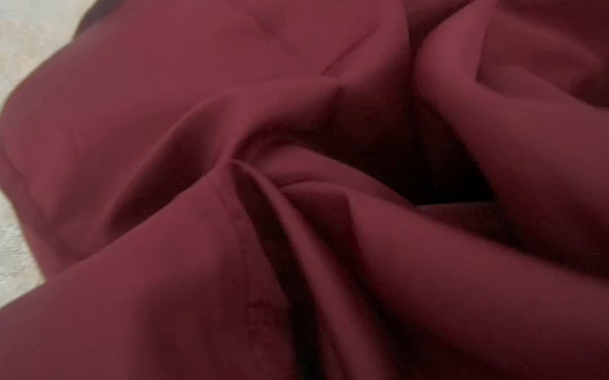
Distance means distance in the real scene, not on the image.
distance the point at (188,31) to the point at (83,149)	2.7 in.
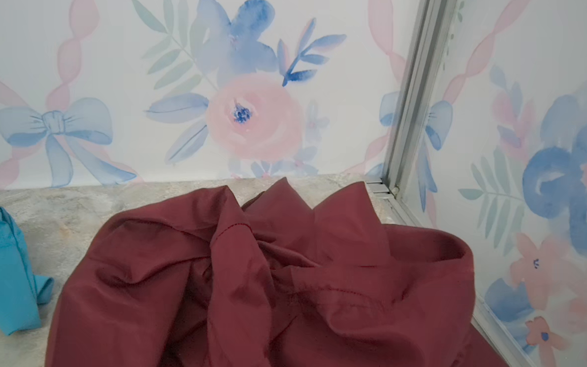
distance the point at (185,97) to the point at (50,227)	9.0 in.
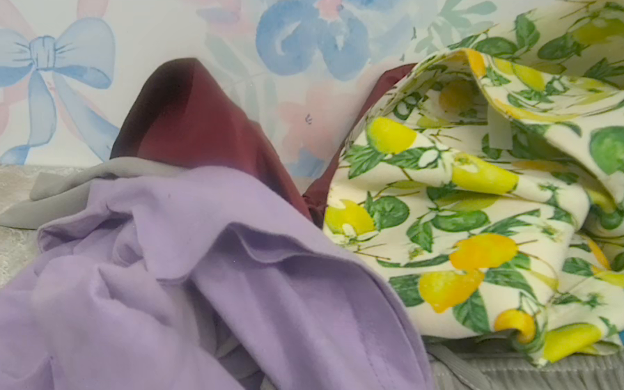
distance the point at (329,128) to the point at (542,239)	12.0 in.
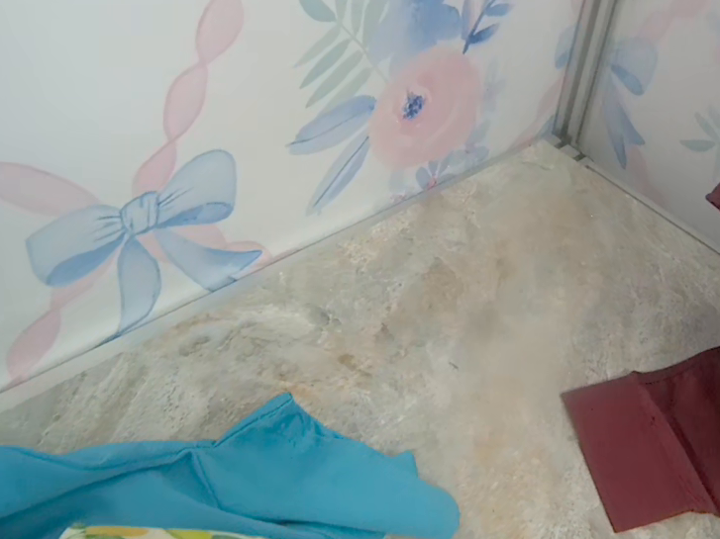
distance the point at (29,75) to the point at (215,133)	4.9 in.
